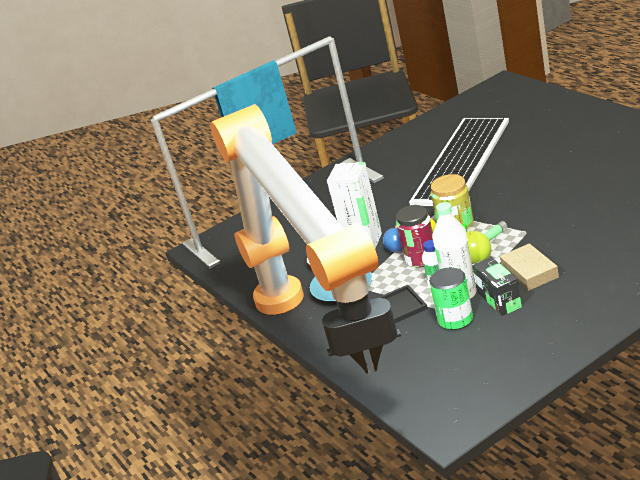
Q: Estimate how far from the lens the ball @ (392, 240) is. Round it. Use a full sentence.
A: The estimated depth of the ball @ (392, 240) from the camera is 2.4m.
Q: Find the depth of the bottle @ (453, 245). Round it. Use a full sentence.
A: Measured from the camera, the bottle @ (453, 245) is 2.1m away.
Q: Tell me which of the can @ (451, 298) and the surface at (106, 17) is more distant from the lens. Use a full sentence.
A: Between the can @ (451, 298) and the surface at (106, 17), the one lying at greater depth is the surface at (106, 17).
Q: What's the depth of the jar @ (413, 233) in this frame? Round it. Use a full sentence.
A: Looking through the camera, the jar @ (413, 233) is about 2.3m away.
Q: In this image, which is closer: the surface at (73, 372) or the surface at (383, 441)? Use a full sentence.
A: For the surface at (73, 372) versus the surface at (383, 441), closer to the camera is the surface at (383, 441).
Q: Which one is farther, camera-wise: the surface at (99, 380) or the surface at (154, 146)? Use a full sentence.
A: When the surface at (99, 380) and the surface at (154, 146) are compared by camera distance, the farther is the surface at (154, 146).
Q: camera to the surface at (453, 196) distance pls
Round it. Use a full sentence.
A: In this image, the depth of the surface at (453, 196) is roughly 2.3m.
